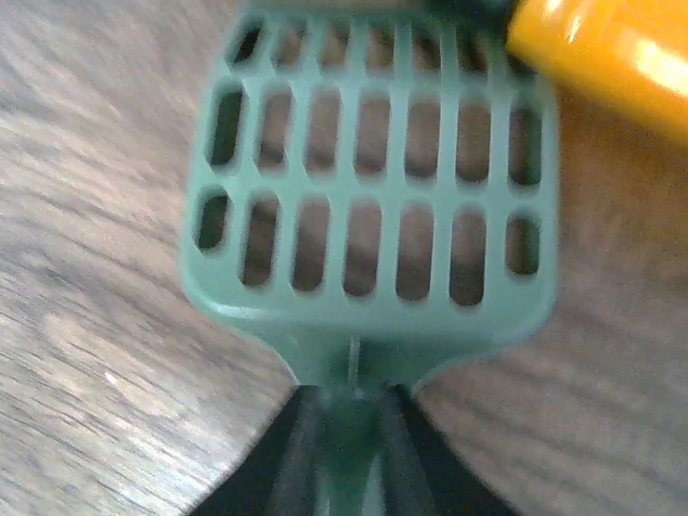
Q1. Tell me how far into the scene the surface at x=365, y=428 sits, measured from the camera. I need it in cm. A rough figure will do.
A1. 9 cm

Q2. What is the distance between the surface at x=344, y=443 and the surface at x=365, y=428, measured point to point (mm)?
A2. 6 mm

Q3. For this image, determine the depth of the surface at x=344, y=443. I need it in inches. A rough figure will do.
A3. 4 in

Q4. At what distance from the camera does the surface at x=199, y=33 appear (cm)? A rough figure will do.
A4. 12 cm

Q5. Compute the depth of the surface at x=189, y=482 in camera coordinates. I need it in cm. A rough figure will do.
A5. 10 cm

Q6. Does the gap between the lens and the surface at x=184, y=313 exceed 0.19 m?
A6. no

